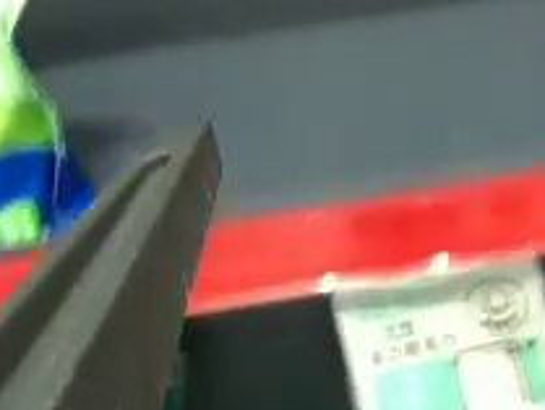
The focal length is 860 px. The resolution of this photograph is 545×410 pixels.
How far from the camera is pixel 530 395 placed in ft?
2.044

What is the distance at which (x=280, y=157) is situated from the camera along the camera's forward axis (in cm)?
37.3

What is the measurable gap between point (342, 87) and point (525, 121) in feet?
0.287

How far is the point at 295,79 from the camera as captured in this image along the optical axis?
41.4 cm

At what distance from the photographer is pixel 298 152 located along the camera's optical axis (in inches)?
14.72

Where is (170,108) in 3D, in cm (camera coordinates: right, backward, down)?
(-4.2, -41.4, -4.3)

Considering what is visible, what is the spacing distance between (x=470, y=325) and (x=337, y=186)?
0.341 meters

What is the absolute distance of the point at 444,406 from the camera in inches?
24.87

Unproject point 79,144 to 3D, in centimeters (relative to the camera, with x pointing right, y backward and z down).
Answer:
(-7.8, -40.6, -2.6)

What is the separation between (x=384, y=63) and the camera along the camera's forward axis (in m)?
0.409

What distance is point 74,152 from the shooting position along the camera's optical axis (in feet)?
1.316

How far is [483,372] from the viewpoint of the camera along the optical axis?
63.7 cm

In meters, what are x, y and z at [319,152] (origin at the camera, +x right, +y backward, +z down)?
(0.021, -0.371, -0.022)

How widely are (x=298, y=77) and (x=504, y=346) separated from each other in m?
0.326

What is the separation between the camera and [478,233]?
0.884ft
